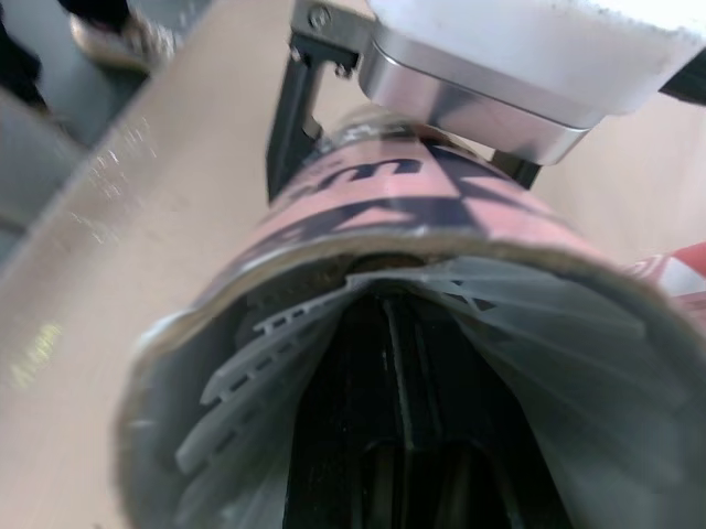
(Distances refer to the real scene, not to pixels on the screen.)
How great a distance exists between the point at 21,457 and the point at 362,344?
0.158 meters

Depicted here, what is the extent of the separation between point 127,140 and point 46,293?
0.238 ft

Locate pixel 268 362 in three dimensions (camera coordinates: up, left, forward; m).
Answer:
(-0.014, 0.012, 0.065)

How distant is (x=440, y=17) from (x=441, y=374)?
5.1 cm

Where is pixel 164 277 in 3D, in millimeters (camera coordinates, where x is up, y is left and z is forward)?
(-5, 79, 183)

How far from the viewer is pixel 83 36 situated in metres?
0.865

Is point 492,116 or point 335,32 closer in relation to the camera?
point 492,116

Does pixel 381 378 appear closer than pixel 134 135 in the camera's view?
Yes

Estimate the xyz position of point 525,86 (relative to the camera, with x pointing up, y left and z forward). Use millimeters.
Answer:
(27, -26, 65)

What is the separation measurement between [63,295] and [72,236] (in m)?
0.024

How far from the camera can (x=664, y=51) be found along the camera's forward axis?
0.186 feet

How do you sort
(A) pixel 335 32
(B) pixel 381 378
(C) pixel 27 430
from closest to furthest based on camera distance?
1. (B) pixel 381 378
2. (A) pixel 335 32
3. (C) pixel 27 430

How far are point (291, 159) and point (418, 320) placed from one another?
7.8 centimetres

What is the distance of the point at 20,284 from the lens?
0.165 metres

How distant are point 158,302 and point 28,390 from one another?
0.054 m

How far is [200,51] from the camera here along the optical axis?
0.211m

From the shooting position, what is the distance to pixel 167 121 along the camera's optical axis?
0.198 metres

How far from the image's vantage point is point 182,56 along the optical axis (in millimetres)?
207

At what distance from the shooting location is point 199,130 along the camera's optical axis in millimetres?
202

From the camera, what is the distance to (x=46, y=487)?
6.05 inches

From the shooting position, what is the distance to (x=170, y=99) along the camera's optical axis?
20.0 cm

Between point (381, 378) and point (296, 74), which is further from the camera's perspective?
point (296, 74)

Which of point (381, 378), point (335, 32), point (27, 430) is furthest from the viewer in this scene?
point (27, 430)
